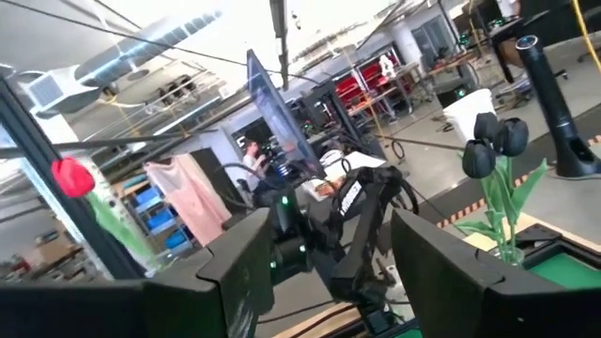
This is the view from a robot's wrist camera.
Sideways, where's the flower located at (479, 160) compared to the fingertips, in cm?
right by 18.3 cm
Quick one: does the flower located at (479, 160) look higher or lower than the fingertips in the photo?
higher
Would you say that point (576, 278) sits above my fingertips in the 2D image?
no
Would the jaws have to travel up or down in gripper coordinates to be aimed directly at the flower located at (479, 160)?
down
